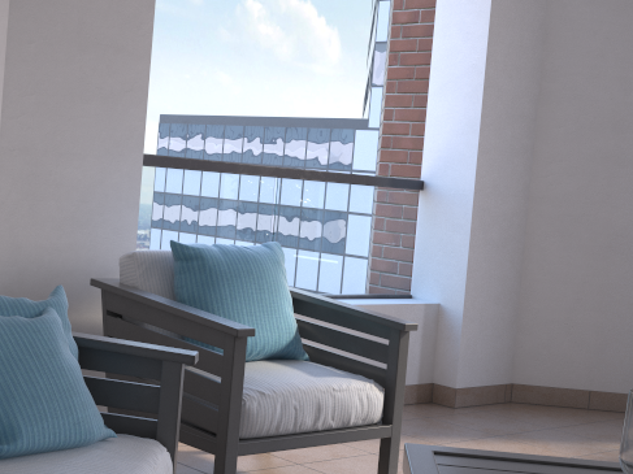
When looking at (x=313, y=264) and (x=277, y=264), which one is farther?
(x=313, y=264)

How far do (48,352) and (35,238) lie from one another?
1512mm

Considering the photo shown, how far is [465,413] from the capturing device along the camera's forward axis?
5.56 m

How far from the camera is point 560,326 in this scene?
5.95 m

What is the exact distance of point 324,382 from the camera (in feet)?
12.3

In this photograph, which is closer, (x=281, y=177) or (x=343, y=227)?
(x=281, y=177)

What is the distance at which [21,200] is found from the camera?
155 inches

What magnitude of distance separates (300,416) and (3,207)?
4.07 ft

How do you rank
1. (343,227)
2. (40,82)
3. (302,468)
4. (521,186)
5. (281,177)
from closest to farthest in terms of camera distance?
1. (40,82)
2. (302,468)
3. (281,177)
4. (343,227)
5. (521,186)

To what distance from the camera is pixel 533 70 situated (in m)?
5.85

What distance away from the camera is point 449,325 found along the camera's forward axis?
5700 millimetres

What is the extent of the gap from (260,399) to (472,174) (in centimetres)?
243

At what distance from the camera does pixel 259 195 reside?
5131 mm

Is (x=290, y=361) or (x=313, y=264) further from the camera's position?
(x=313, y=264)

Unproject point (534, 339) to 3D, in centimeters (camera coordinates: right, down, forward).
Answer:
(112, 53, 595)

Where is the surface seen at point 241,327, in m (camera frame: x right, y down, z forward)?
(-0.22, 0.27, 3.39)

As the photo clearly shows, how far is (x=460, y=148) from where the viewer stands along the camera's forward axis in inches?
224

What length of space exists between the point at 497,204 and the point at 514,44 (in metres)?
0.80

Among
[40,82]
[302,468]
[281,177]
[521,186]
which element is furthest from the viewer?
[521,186]

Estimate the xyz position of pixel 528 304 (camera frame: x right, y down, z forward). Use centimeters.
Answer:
(109, 35, 595)

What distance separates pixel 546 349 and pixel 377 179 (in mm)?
1284

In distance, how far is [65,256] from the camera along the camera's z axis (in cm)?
408

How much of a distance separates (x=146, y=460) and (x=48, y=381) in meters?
0.28
